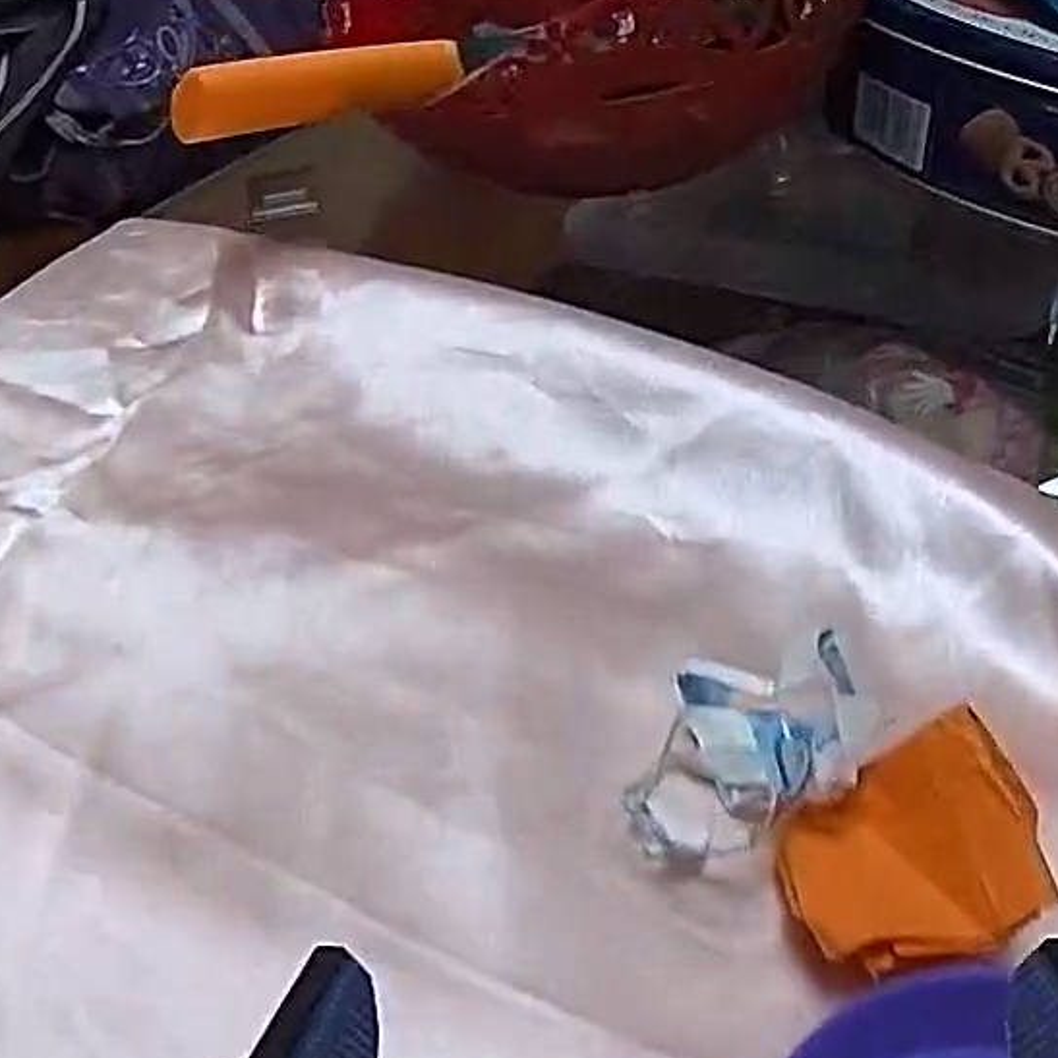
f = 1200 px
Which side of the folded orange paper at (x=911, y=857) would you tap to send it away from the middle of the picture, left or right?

left

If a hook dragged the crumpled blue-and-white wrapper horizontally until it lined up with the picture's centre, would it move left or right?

left

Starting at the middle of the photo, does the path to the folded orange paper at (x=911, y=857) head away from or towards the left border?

away from

